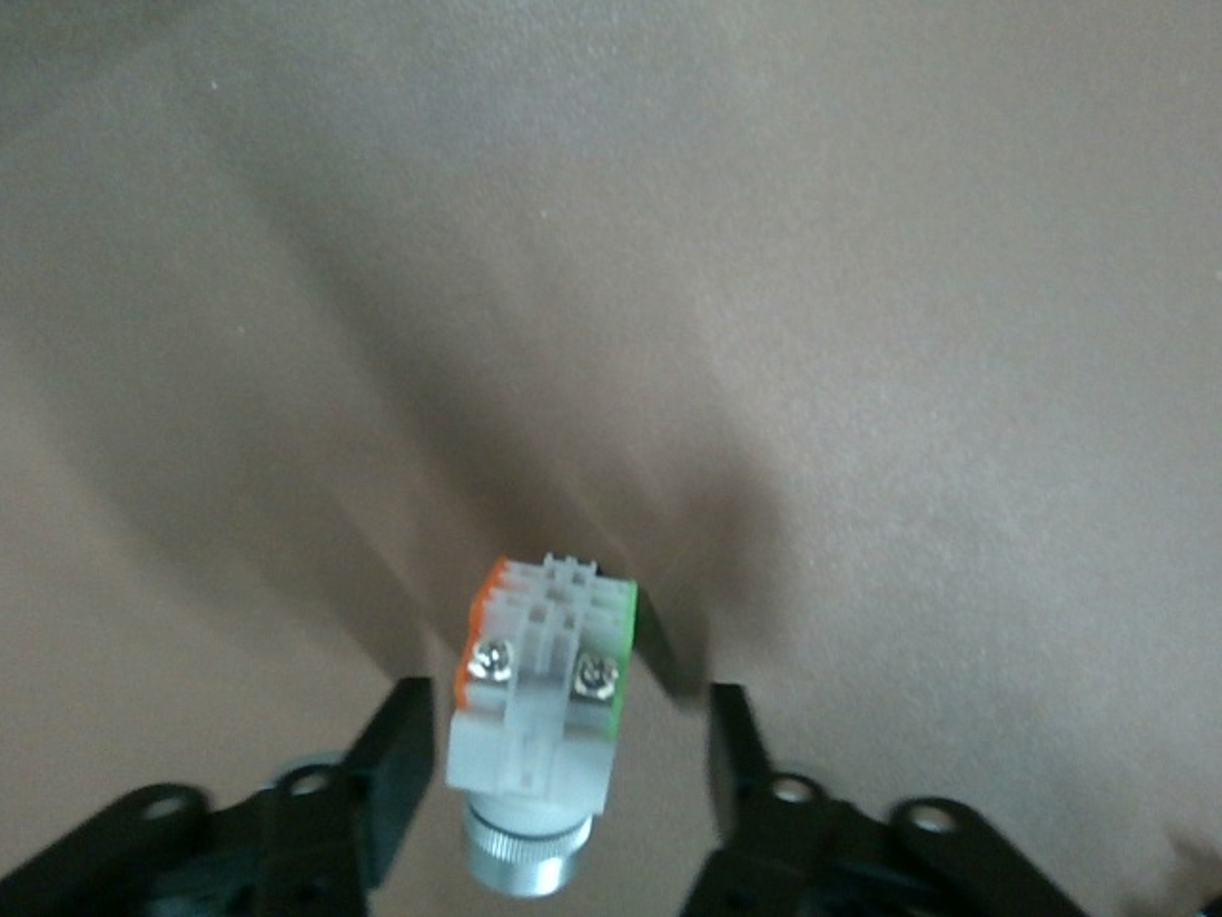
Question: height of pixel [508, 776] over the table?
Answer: approximately 0.039 m

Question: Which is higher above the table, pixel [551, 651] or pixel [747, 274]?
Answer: pixel [551, 651]

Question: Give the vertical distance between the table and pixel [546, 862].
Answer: approximately 0.031 m

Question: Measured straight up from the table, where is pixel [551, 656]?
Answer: approximately 0.034 m

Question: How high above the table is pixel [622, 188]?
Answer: approximately 0.000 m

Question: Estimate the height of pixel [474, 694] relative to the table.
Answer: approximately 0.037 m

